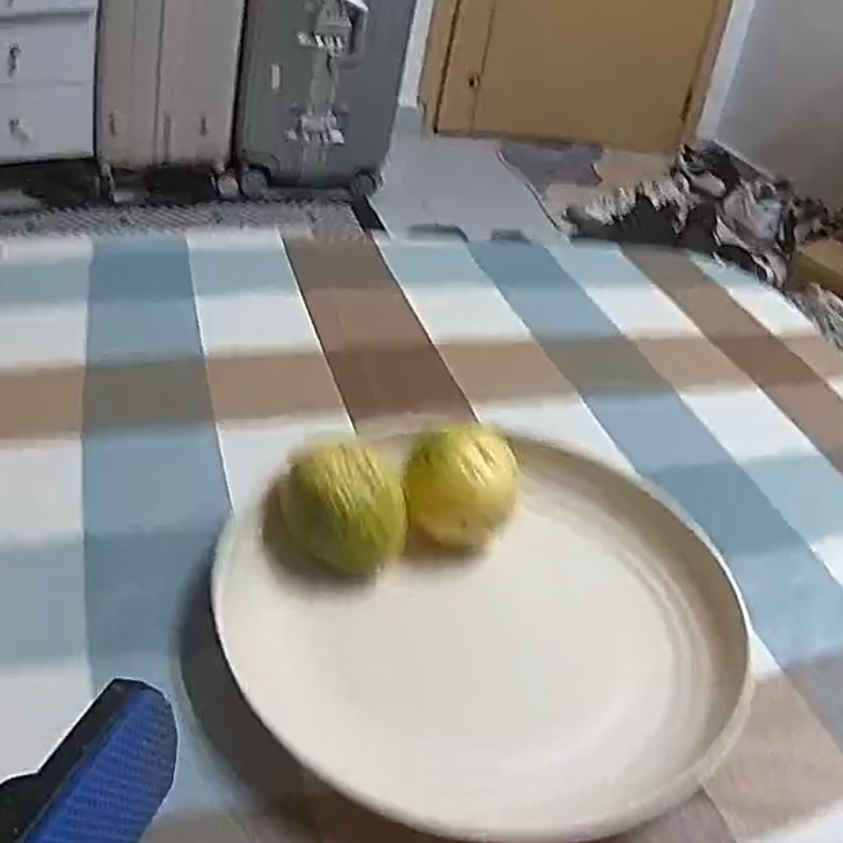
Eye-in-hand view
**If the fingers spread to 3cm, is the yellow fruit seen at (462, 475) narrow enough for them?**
No

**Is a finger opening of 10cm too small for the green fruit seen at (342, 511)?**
No

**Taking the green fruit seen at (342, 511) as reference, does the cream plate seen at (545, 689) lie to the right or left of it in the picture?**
Right

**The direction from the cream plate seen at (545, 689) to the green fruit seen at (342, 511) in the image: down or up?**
Up

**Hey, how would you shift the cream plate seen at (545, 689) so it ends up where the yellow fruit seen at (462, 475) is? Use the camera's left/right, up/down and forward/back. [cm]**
3.7cm left, 9.1cm up, 3.0cm forward

